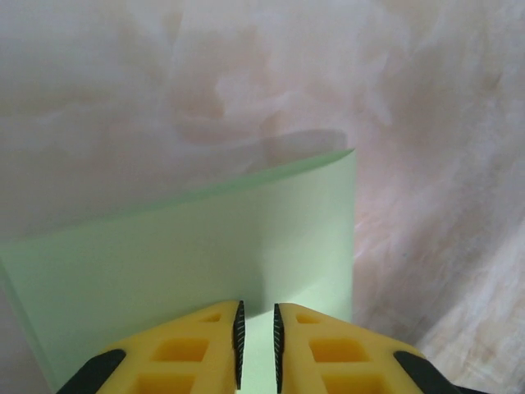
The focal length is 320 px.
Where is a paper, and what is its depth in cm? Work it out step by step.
Position in the image: (263, 238)
Edge pixels: (32, 348), (352, 256)
Size in the image = sqrt((352 - 32)**2 + (348 - 256)**2) = 333 px
Actual size ~ 10.2 cm
Distance = focal length * actual size / size in the image = 320 * 10.2 / 333 = 9.8 cm
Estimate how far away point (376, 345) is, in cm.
6.6
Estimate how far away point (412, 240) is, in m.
0.147
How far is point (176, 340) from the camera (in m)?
0.070
